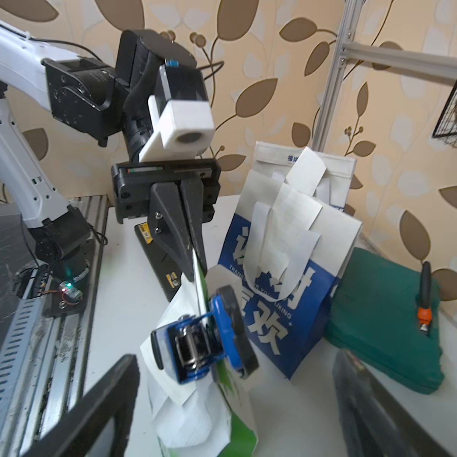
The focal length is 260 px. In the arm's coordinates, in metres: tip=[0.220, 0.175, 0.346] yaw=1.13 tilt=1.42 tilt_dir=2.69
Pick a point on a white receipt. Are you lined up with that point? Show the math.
White receipt: at (294, 211)
Spot straight below the gripper: below the picture
Gap right in the picture ~ 0.104 m
Gap up in the picture ~ 0.282 m
Picture right, in the arm's axes = (cos(yaw), sin(yaw)) = (cos(1.13), sin(1.13)) = (0.427, 0.904)
Picture up, in the arm's axes = (-sin(yaw), cos(yaw)) = (-0.904, 0.427)
Move = gap right * picture right + gap up * picture up = 0.104 * (0.427, 0.904) + 0.282 * (-0.904, 0.427) = (-0.211, 0.214) m
Goal = tip + move = (0.220, 0.175) + (-0.211, 0.214) = (0.009, 0.389) m
Length of the move = sqrt((-0.211)**2 + 0.214**2) = 0.301 m
Lined up (within 0.02 m)? 0.301 >= 0.02, so no
